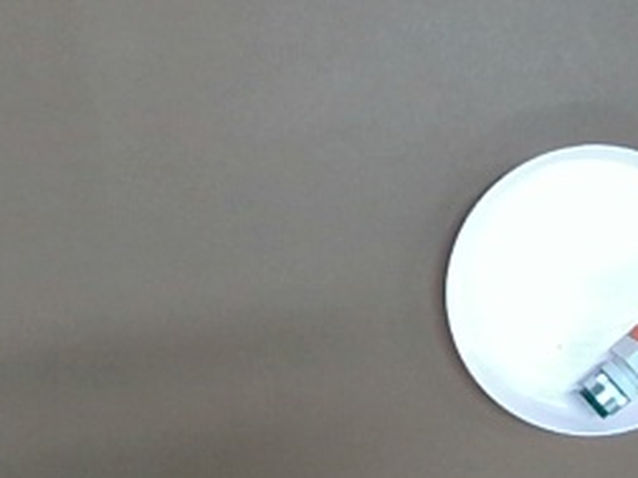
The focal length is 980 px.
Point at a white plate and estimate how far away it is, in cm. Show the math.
Pixel: (593, 241)
Edge pixels: (592, 145), (592, 433)
Span in pixels = 433 − 145 = 288 px
True span ≈ 18.4 cm
Distance = focal length × true span / span in pixels = 980 × 18.4 / 288 = 62.6 cm
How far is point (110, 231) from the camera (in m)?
0.642
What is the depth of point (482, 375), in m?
0.626
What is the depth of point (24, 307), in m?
0.648
